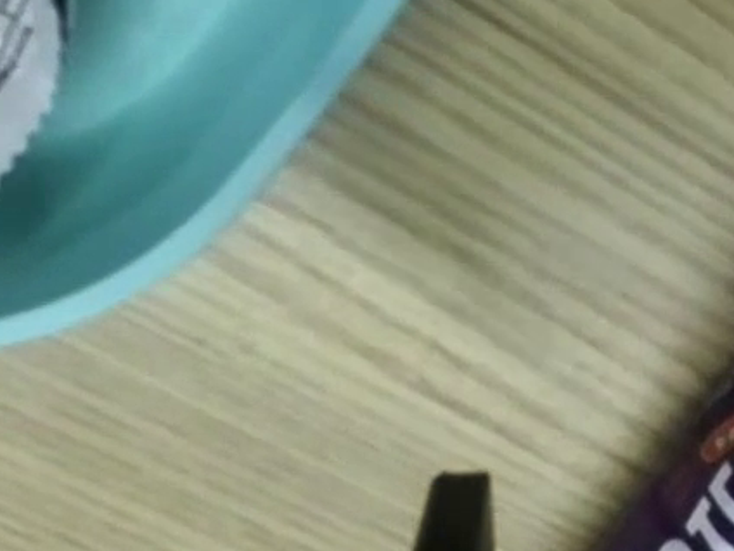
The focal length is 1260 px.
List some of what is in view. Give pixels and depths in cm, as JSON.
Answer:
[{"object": "turquoise dish", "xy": [205, 179], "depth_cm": 16.1}]

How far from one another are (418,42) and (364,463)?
6.8cm

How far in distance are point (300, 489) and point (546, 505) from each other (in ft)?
0.130

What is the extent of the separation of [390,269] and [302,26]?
43 mm

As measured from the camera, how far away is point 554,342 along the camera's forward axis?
0.193 m

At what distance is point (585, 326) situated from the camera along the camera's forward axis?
7.52 inches

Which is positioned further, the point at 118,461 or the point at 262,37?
the point at 118,461

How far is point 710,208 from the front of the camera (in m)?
0.182

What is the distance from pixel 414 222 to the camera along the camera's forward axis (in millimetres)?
188

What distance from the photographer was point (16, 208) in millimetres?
179

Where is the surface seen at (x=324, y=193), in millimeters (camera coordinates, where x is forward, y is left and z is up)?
(187, 6, 12)

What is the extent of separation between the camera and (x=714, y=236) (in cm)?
18.3

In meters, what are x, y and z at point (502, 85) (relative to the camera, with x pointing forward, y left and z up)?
(0.179, -0.019, 0.026)

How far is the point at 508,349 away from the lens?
19.4 cm

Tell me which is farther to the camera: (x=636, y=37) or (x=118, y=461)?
(x=118, y=461)

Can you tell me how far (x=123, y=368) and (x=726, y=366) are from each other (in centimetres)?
9.2

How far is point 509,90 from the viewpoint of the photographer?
17.9 cm
